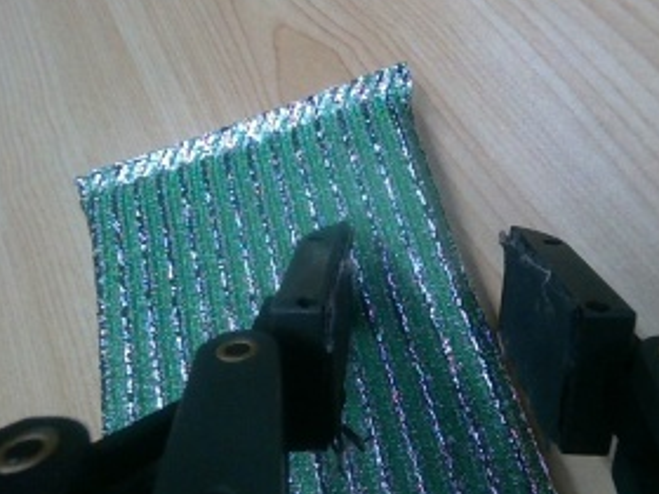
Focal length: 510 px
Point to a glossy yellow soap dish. not visible
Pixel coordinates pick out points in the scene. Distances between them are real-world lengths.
Checking: how far is the spot at (17, 339) from the spot at (222, 187)? No need to be exact. Don't use digits. seven centimetres
